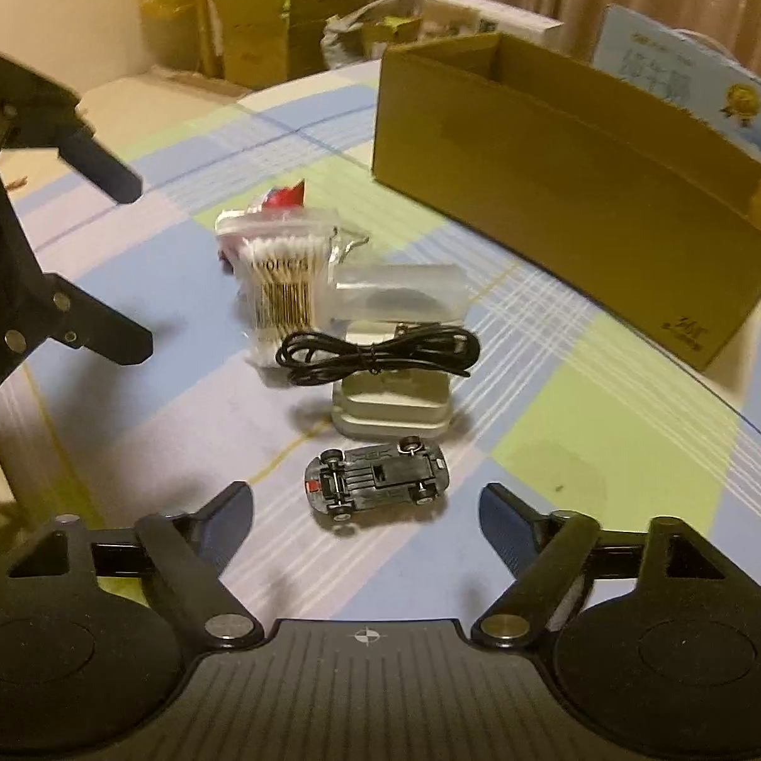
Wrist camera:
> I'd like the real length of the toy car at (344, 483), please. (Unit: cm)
6.6 centimetres
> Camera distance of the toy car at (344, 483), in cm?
21.0 centimetres
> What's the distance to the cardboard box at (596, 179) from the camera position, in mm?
267 millimetres
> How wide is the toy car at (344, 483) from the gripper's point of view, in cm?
2.8 centimetres
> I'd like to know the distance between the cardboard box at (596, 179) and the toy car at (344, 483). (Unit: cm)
24.9 centimetres
